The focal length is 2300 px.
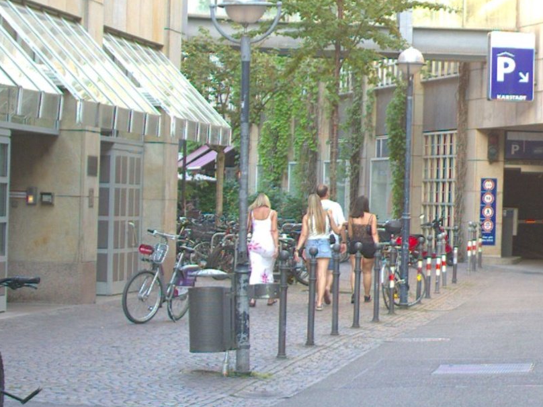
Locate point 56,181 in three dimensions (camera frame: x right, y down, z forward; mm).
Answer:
(-2933, -305, 31683)

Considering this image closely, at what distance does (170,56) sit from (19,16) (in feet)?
23.7

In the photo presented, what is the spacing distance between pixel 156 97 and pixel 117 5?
203cm

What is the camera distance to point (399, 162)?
6447 cm

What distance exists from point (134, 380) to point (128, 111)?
907cm

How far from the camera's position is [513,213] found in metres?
55.3

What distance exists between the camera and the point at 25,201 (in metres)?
29.1

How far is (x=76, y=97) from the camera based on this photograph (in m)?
25.9

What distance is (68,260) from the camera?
3165 centimetres

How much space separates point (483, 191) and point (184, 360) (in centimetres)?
3448

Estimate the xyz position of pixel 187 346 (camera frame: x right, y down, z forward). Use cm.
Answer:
(-86, 146, 2368)

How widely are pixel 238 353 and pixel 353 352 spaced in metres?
3.78

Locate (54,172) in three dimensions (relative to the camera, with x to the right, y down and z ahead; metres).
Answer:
(-2.97, -0.43, 31.68)

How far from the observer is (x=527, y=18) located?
52867 millimetres

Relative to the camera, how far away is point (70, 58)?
2717cm

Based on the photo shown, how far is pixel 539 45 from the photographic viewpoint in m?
50.7

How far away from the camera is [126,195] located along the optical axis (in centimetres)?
3487

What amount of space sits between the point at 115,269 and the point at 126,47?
10.3 feet

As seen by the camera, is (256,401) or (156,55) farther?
(156,55)
